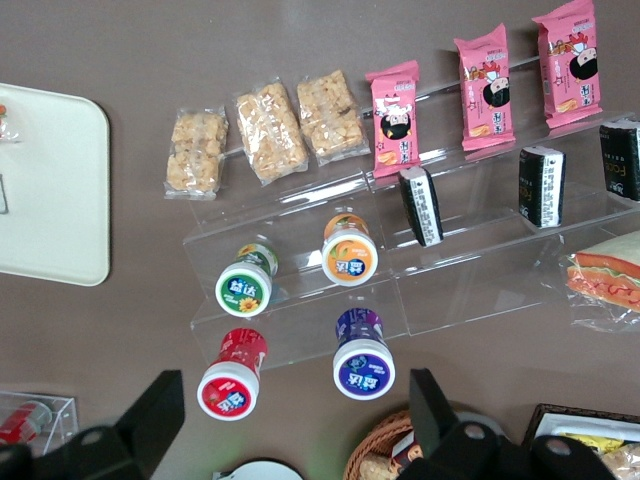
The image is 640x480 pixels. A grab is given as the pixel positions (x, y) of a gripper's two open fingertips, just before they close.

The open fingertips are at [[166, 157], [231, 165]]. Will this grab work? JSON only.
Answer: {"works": true}

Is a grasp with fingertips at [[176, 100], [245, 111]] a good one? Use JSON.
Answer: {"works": false, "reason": "slips"}

